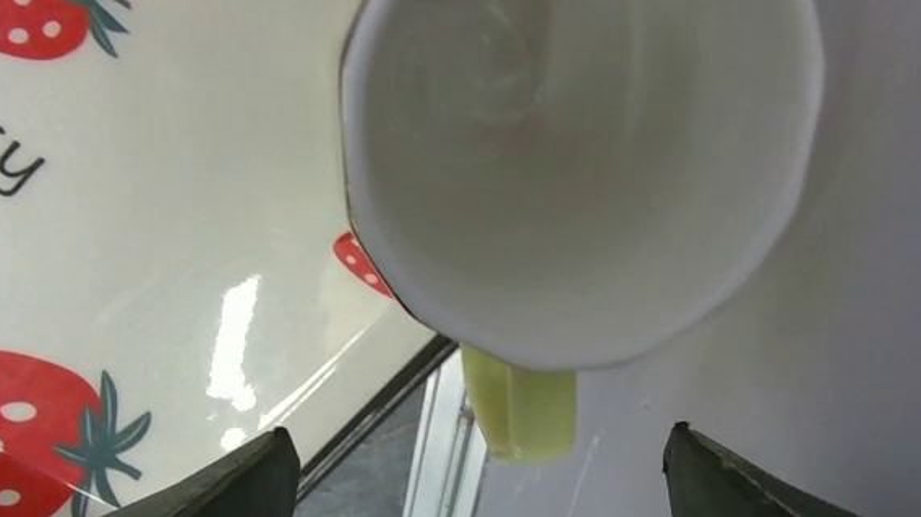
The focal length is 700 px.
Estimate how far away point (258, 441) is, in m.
0.13
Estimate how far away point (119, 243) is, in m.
0.21
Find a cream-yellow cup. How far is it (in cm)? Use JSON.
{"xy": [560, 281], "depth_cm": 13.4}
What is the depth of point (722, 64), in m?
0.13
